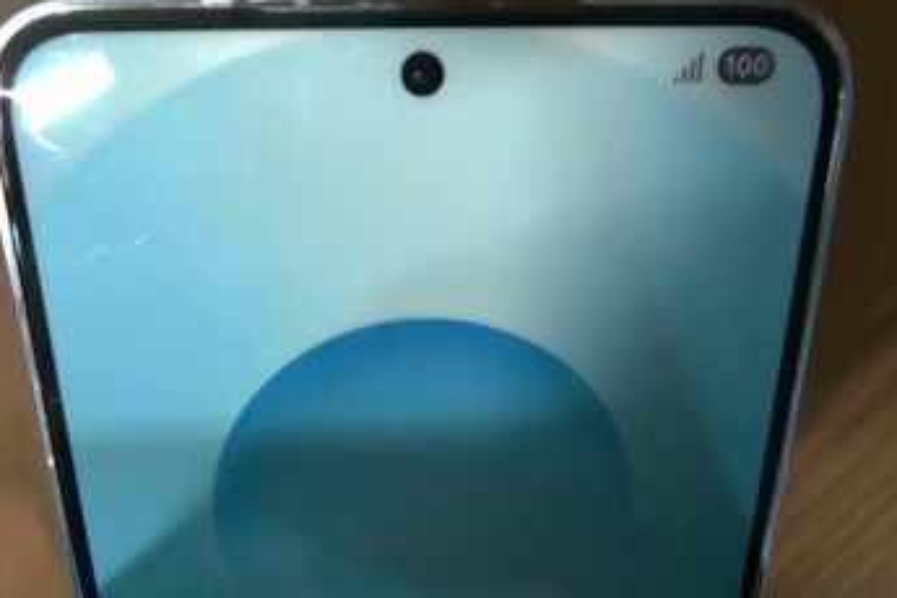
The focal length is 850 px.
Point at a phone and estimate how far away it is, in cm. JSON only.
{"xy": [414, 232], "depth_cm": 7.3}
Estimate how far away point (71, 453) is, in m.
0.080
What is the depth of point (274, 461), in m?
0.081
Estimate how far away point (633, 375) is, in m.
0.079
